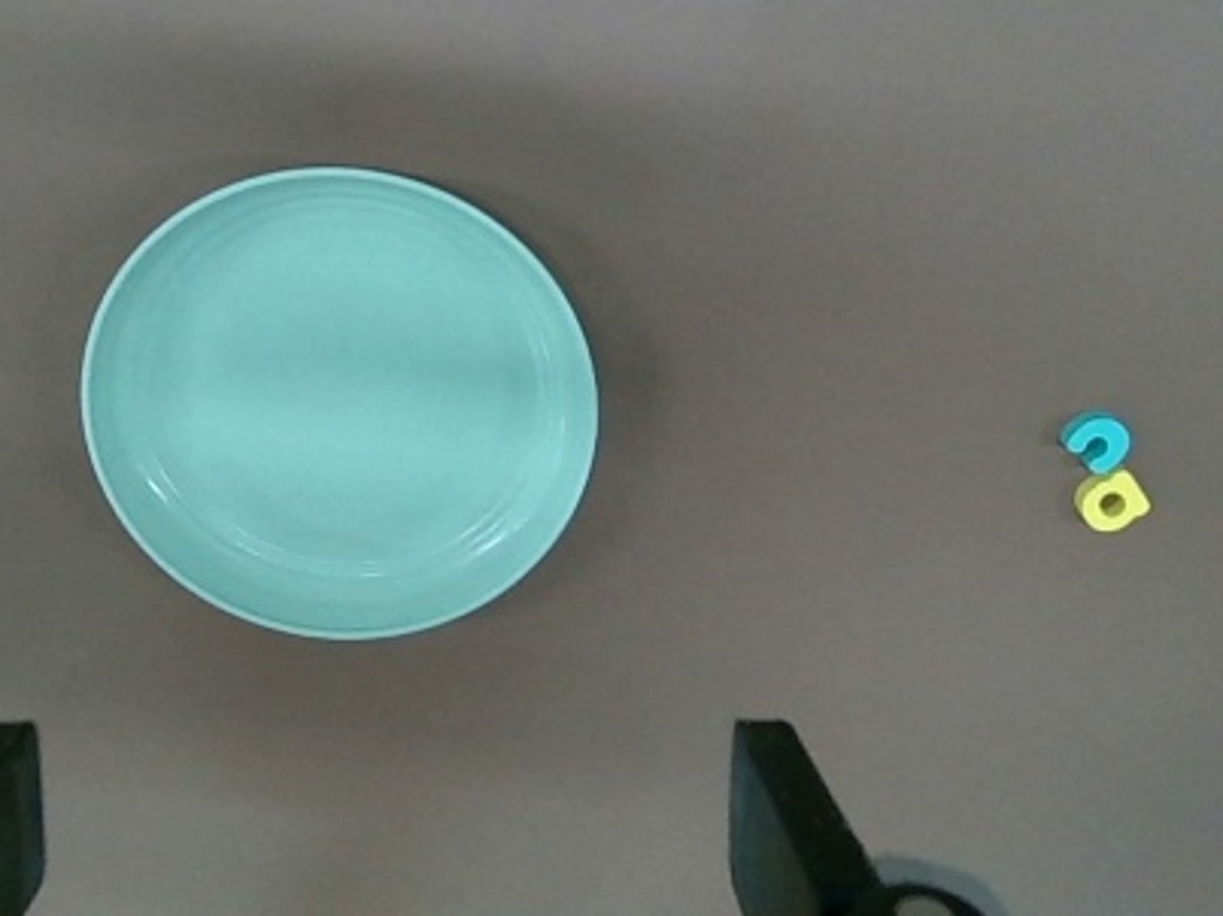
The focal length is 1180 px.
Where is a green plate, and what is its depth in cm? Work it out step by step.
Position in the image: (338, 392)
Opposite edges: (83, 403), (596, 403)
Size in pixels = 596 - 83 = 513 px
Actual size ≈ 19.5 cm
Depth = focal length · actual size / size in pixels = 1180 · 19.5 / 513 = 44.9 cm
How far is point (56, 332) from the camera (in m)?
0.465
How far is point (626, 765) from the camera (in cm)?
53.2
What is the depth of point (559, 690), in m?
0.518
